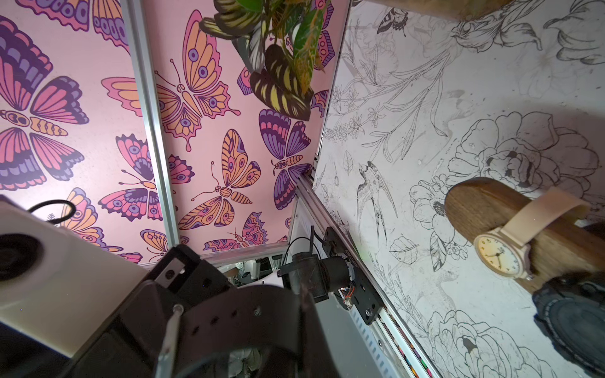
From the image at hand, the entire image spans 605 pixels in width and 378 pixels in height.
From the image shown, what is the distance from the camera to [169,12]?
1.291ft

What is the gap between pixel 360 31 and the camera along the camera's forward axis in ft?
1.310

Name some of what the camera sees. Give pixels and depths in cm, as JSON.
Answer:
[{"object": "beige watch", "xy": [497, 255], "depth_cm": 15.4}]

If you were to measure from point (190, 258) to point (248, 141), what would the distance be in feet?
1.477

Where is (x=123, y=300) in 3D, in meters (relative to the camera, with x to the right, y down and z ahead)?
(-0.103, 0.064, 0.125)

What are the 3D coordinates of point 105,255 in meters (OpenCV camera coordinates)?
(-0.111, 0.038, 0.123)

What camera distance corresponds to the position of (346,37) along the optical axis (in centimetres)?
43.8

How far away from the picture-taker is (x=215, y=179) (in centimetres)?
60.0

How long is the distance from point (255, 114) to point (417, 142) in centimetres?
38.4

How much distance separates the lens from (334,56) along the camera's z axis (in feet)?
1.782

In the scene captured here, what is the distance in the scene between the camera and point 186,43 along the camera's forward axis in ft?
1.395

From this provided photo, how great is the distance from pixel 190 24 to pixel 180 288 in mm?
462

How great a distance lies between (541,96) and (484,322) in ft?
0.740

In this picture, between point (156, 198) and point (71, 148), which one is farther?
point (156, 198)

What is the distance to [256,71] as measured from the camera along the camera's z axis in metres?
0.192

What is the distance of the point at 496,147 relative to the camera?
0.222 m

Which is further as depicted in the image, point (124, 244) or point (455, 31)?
point (124, 244)
